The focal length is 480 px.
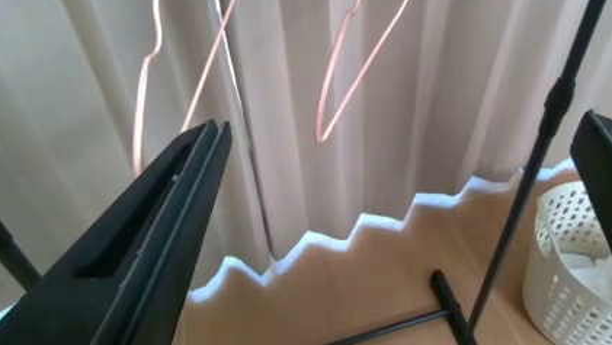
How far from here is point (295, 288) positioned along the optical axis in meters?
1.39

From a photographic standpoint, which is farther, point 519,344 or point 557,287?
point 519,344

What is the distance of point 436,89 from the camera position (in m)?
1.19

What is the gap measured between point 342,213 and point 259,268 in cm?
27.9

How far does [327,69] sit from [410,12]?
21.0cm

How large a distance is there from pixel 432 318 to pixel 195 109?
2.706ft

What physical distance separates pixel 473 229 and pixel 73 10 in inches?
48.04

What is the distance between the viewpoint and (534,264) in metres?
1.13

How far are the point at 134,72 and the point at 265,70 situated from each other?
0.24 meters

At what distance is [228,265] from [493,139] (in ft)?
2.88

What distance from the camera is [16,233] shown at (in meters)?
1.16

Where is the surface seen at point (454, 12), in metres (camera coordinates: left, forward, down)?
(-0.339, 1.038, -0.366)

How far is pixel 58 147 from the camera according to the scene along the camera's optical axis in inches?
38.97

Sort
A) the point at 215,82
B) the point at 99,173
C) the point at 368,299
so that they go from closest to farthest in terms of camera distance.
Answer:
the point at 215,82 < the point at 99,173 < the point at 368,299

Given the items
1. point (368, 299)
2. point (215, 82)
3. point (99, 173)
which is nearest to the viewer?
point (215, 82)

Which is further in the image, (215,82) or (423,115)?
(423,115)

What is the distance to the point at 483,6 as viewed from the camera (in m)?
1.02

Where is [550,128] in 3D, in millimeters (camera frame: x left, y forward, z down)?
(-362, 664, -65)

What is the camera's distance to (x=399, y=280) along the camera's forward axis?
1380mm

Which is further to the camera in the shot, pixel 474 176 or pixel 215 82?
pixel 474 176

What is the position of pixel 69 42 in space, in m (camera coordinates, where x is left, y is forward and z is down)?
(0.400, 0.853, -0.222)

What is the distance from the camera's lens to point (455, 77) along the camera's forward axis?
1174 mm

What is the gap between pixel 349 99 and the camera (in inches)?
44.07
